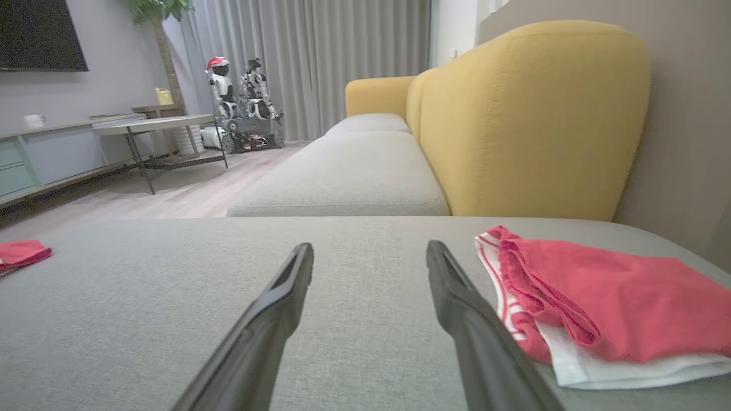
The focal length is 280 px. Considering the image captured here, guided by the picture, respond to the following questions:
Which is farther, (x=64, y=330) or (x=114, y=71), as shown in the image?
(x=114, y=71)

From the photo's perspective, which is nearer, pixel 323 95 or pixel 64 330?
pixel 64 330

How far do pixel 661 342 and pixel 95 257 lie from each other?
0.634 m

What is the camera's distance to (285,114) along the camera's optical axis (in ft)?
12.057

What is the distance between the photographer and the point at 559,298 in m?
0.220

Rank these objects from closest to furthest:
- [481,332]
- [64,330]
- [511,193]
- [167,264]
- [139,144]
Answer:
1. [481,332]
2. [64,330]
3. [167,264]
4. [511,193]
5. [139,144]

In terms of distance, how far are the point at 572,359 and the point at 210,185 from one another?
2.285 metres

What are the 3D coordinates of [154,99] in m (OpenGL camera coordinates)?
(-2.242, 1.366, -2.912)

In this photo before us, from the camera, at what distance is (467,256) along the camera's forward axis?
0.336 m

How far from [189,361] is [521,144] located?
0.574 m

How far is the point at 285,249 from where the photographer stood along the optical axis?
14.61 inches

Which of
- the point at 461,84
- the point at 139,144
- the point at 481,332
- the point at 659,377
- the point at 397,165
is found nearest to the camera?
the point at 481,332

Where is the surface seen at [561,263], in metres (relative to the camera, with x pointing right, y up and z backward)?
(0.182, -0.033, -0.260)

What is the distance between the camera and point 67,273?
0.354 meters

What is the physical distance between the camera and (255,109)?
3.238 metres

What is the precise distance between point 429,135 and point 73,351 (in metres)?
1.150

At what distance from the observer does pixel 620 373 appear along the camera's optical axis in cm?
19.0

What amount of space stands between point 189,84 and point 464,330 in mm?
4303

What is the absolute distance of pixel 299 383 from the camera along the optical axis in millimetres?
205

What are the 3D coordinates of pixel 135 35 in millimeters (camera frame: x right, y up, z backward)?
(-2272, 1909, -2652)

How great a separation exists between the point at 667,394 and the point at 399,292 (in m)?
0.209

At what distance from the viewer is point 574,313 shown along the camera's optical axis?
0.205 meters
